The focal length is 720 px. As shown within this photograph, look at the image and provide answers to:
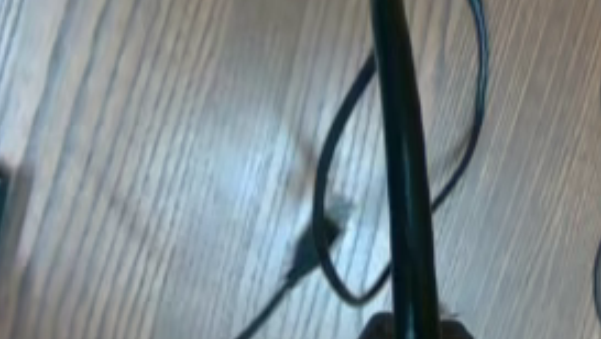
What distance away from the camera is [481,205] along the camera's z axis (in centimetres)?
40.7

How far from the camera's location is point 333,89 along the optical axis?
388 mm

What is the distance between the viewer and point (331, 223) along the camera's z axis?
40.4cm

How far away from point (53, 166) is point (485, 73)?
0.232 meters

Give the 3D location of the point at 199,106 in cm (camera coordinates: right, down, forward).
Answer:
(-5.1, -3.3, 38.7)

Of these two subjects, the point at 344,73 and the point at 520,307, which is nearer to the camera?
the point at 344,73

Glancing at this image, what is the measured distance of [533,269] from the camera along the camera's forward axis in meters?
0.418

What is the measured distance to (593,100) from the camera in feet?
1.301

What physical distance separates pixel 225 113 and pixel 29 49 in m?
0.099

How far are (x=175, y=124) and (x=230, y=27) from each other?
58 mm

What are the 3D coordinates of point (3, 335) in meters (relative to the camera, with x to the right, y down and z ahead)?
(-0.150, 0.084, 0.408)

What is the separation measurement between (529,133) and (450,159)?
0.162 feet

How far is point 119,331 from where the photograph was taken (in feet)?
1.351

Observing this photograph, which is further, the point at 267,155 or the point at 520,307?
the point at 520,307

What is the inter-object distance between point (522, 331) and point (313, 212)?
14.8cm

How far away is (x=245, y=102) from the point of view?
38.7cm

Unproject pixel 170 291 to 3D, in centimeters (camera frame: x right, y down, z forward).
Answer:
(-6.7, 6.4, 40.9)

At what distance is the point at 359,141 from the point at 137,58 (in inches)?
4.84

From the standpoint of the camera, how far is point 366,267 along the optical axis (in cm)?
41.2

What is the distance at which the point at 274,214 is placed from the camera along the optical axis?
0.402 meters
